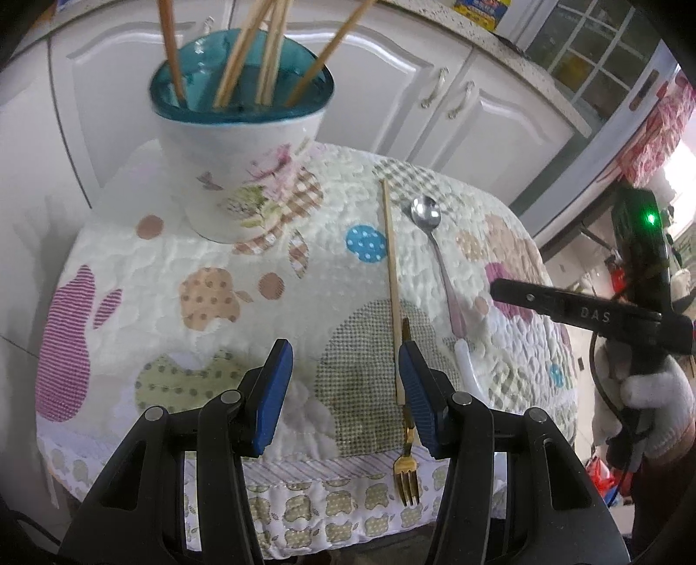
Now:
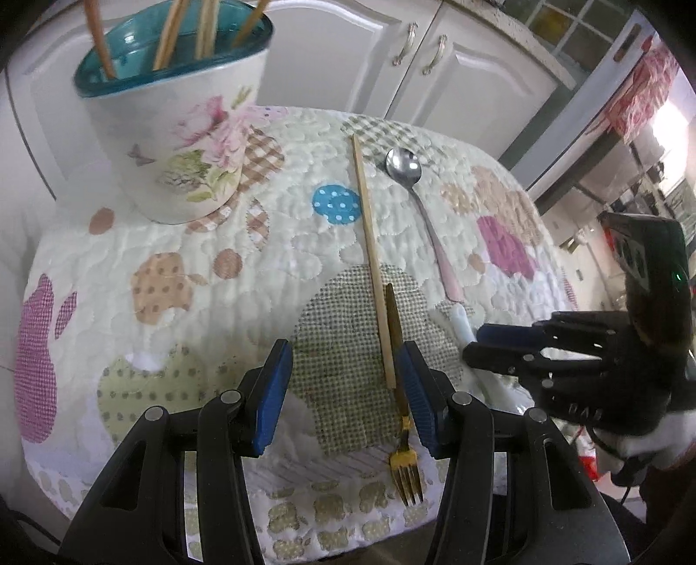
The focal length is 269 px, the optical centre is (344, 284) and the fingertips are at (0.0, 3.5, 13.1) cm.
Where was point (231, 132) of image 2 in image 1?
[290, 174]
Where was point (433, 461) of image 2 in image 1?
[431, 469]
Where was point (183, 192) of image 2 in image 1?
[240, 218]
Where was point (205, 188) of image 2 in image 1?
[258, 217]
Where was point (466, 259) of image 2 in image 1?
[473, 301]
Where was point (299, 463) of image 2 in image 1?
[318, 461]
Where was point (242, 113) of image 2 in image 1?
[300, 158]
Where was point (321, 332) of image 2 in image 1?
[347, 353]
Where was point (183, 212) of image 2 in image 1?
[234, 234]
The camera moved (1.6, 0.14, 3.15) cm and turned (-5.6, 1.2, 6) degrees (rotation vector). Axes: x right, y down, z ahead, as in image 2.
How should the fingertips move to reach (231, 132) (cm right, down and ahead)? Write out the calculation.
In image 1: (290, 174)
Lens distortion: too large to triangulate
Estimated depth ≈ 12.4 cm
Right of the camera ≈ -6.3 cm
Down from the camera ≈ -8.5 cm
Offset = (right, down, depth) - fingertips = (-6.3, -8.5, 12.4) - (0.0, 3.5, 13.1) = (-6.3, -12.0, -0.7) cm
Between the fingers? no
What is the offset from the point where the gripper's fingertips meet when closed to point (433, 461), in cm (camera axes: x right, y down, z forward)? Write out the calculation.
In image 1: (431, 469)
Lens distortion: too large to triangulate
Estimated depth ≈ 13.6 cm
Right of the camera ≈ 5.7 cm
Down from the camera ≈ 11.3 cm
Offset = (right, down, depth) - fingertips = (5.7, 11.3, 13.6) - (0.0, 3.5, 13.1) = (5.7, 7.8, 0.5) cm
Between the fingers? no
